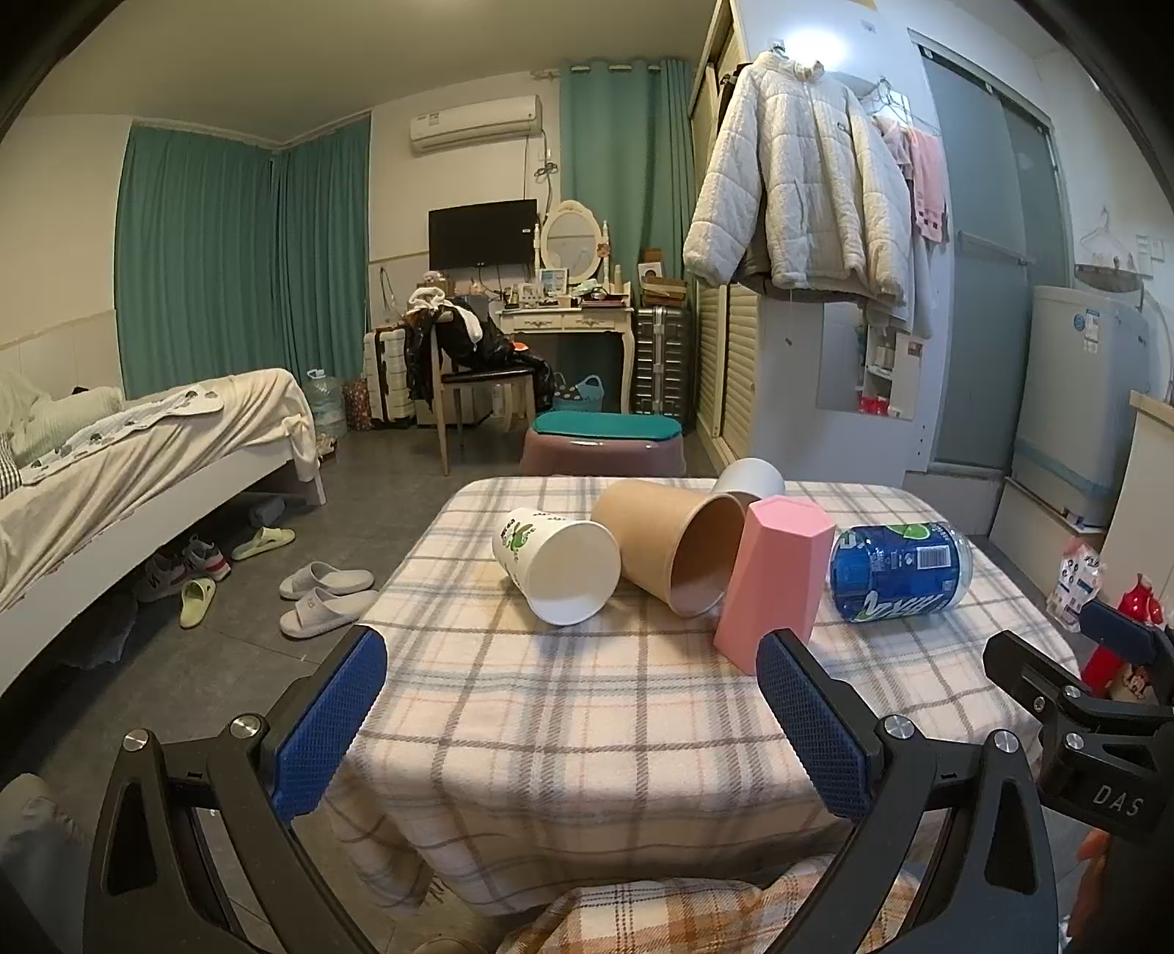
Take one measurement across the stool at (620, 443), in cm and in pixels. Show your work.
Real size ~ 31.7 cm
Endpoints: (525, 443), (682, 444)
Apparent size = sqrt((682 - 525)**2 + (444 - 443)**2) = 157 px
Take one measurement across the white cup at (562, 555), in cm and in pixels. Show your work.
Real size ~ 6.8 cm
Endpoints: (518, 587), (603, 526)
Apparent size = sqrt((603 - 518)**2 + (587 - 526)**2) = 105 px
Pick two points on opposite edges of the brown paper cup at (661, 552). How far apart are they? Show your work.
Real size ~ 7.3 cm
Endpoints: (655, 595), (672, 487)
Apparent size = sqrt((672 - 655)**2 + (595 - 487)**2) = 109 px
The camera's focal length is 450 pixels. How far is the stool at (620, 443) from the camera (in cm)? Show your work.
Distance from the camera = focal length * real size / apparent size = 450 * 31.7 / 157 = 90.9 cm
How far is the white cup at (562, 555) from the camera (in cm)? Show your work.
Distance from the camera = focal length * real size / apparent size = 450 * 6.8 / 105 = 29.1 cm
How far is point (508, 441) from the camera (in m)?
2.434
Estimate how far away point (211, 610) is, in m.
1.031
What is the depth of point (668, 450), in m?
0.860
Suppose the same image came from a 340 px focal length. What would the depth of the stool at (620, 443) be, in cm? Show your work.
Distance from the camera = focal length * real size / apparent size = 340 * 31.7 / 157 = 68.6 cm
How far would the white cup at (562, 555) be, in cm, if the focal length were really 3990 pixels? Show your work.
Distance from the camera = focal length * real size / apparent size = 3990 * 6.8 / 105 = 258.4 cm
